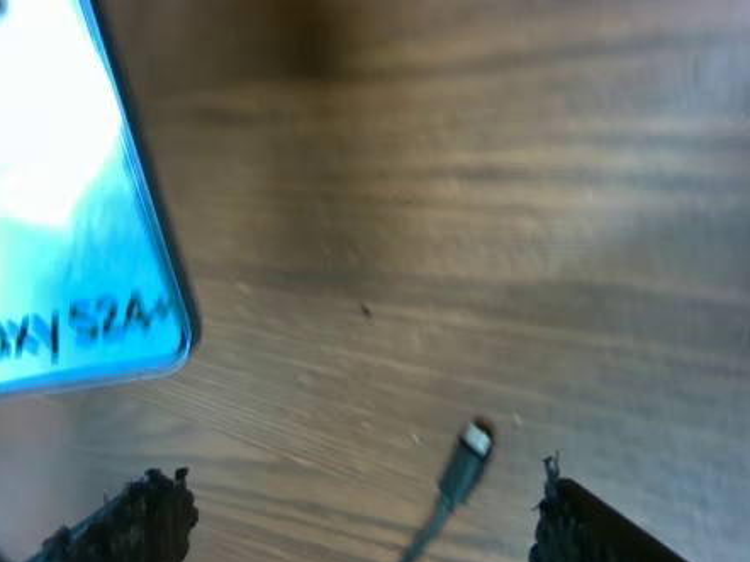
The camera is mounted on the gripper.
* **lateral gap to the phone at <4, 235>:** left by 8.0 centimetres
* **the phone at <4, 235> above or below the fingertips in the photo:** above
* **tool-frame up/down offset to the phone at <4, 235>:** up by 3.5 centimetres
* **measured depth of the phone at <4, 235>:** 11.9 centimetres
